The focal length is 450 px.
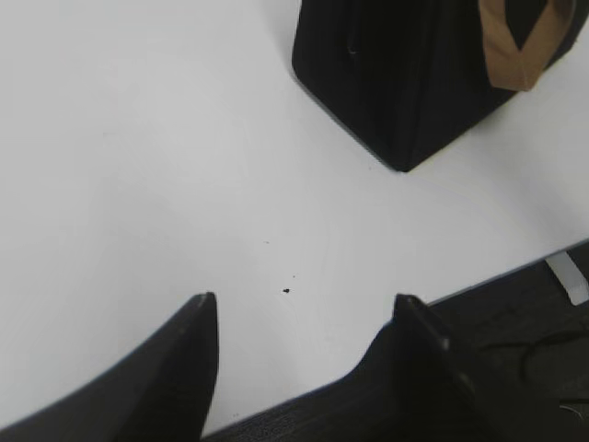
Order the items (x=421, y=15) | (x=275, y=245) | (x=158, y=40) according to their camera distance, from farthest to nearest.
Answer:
(x=158, y=40)
(x=275, y=245)
(x=421, y=15)

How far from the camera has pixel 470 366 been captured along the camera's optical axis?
84 millimetres

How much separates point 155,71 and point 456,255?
13.09 inches

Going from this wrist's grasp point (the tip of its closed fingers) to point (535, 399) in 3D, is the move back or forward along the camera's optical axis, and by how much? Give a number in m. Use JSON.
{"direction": "back", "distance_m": 0.047}

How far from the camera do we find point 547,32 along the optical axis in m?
0.351

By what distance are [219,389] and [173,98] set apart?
268 millimetres

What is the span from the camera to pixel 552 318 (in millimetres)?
1100

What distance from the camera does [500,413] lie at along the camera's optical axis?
0.068 m

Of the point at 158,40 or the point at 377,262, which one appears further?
the point at 158,40

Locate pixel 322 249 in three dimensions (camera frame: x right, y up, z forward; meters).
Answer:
(0.023, -0.035, 0.371)

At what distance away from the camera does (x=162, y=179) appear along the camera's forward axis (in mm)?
394

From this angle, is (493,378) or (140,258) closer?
(493,378)

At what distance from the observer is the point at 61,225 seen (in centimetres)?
37.0

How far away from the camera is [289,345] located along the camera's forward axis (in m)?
0.335

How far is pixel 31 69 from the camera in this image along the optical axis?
450mm

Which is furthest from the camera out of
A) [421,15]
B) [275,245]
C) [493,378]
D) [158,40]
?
[158,40]

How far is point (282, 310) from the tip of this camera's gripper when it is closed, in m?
0.232

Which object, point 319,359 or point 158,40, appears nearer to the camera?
point 319,359

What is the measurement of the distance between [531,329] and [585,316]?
196 mm

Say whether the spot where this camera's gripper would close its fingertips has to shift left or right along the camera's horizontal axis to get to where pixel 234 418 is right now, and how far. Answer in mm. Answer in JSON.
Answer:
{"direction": "left", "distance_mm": 44}

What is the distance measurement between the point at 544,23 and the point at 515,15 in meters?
0.029

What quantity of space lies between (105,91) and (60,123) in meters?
0.052

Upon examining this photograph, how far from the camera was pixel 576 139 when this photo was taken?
0.428 meters

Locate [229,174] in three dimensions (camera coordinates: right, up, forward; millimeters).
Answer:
(-57, 28, 399)

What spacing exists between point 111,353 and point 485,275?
290 mm

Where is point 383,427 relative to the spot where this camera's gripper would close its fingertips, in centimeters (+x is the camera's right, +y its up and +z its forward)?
(5.8, -11.8, 18.7)

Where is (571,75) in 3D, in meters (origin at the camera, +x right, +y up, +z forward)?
(0.283, 0.134, 0.467)
